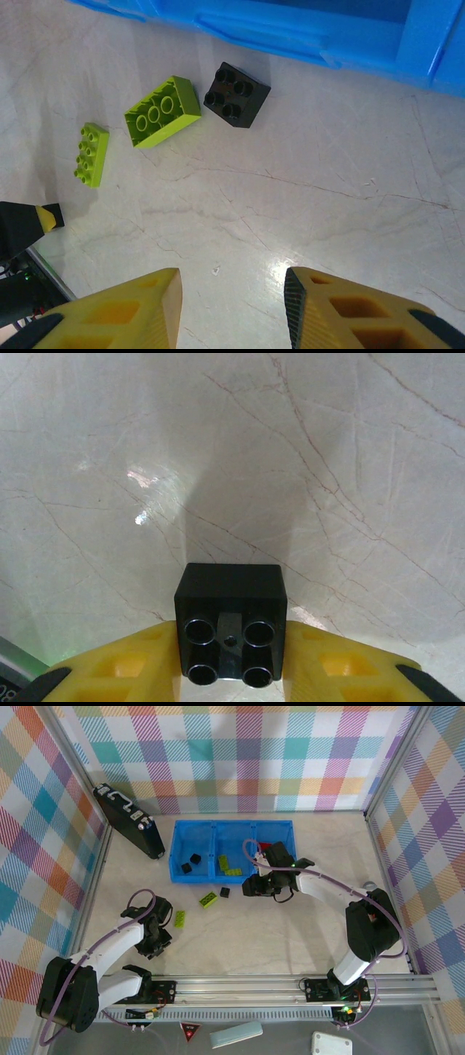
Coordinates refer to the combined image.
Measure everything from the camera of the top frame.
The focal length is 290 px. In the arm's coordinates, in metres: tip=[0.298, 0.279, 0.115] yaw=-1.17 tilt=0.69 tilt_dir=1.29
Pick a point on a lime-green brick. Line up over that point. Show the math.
Lime-green brick: pixel (162, 111)
Going straight down, the gripper lands at: (320, 224)
Gap right in the image ~ -0.113 m
Gap up in the image ~ 0.079 m
Image right, in the arm's axes = (cos(yaw), sin(yaw)) = (cos(-1.17), sin(-1.17)) = (0.390, -0.921)
Image up, in the arm's axes = (-sin(yaw), cos(yaw)) = (0.921, 0.390)
Move = gap right * image right + gap up * image up = -0.113 * (0.390, -0.921) + 0.079 * (0.921, 0.390) = (0.029, 0.135) m
Goal = tip + move = (0.298, 0.279) + (0.029, 0.135) = (0.327, 0.414) m
Length of the move = sqrt(0.029**2 + 0.135**2) = 0.138 m
Lined up before moving (within 0.02 m)? 0.138 >= 0.02, so no
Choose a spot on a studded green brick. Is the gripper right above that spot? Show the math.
Studded green brick: pixel (91, 154)
Going straight down, the gripper lands at: (320, 224)
Gap right in the image ~ -0.228 m
Gap up in the image ~ 0.050 m
Image right, in the arm's axes = (cos(yaw), sin(yaw)) = (cos(-1.17), sin(-1.17)) = (0.390, -0.921)
Image up, in the arm's axes = (-sin(yaw), cos(yaw)) = (0.921, 0.390)
Move = gap right * image right + gap up * image up = -0.228 * (0.390, -0.921) + 0.050 * (0.921, 0.390) = (-0.043, 0.229) m
Goal = tip + move = (0.298, 0.279) + (-0.043, 0.229) = (0.255, 0.508) m
Length of the move = sqrt((-0.043)**2 + 0.229**2) = 0.233 m
Lined up (within 0.02 m)? 0.233 >= 0.02, so no
